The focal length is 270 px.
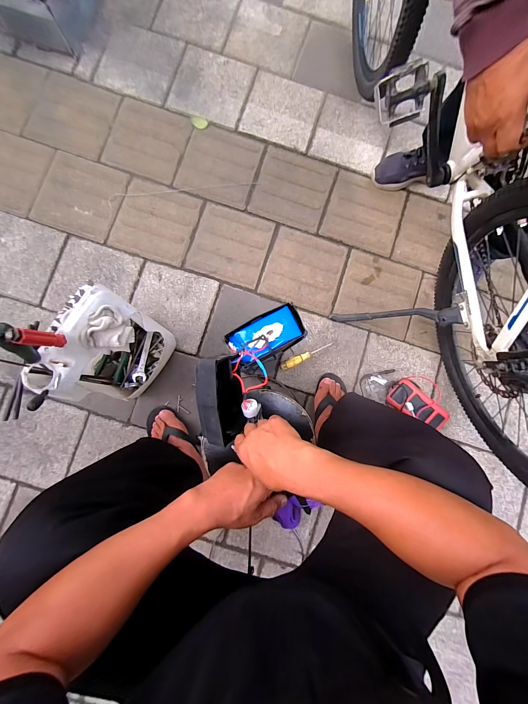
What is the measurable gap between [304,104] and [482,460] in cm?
129.9

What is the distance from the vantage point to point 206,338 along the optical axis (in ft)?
2.78

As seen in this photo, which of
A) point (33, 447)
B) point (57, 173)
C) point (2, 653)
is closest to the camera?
point (2, 653)

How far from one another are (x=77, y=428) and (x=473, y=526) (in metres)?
0.91

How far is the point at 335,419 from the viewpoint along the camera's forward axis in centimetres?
72.8

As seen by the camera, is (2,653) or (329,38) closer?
(2,653)

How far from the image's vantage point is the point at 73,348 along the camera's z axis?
19.57 inches

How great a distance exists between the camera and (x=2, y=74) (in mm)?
861

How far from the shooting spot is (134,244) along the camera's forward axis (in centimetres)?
86.2

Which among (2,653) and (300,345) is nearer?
(2,653)

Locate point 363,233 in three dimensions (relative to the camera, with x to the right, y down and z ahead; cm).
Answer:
(32.5, -39.0, 88.6)

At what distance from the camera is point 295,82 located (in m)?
0.91

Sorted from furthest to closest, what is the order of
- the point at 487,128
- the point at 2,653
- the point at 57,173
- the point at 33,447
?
1. the point at 57,173
2. the point at 33,447
3. the point at 487,128
4. the point at 2,653

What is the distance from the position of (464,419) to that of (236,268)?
87.5 centimetres

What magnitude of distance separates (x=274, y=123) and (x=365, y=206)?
41.3 cm

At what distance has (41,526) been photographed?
0.35m

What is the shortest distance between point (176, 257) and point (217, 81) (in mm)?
614

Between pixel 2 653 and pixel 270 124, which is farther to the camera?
pixel 270 124

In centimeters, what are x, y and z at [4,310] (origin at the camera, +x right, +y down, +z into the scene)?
(-77.5, -12.5, 80.8)

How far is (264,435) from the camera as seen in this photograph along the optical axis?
15.95 inches

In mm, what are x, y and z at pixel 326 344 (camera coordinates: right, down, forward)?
(199, -23, 862)

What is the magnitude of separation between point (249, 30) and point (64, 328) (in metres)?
1.17

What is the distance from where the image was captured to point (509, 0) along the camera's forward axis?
27.7 centimetres
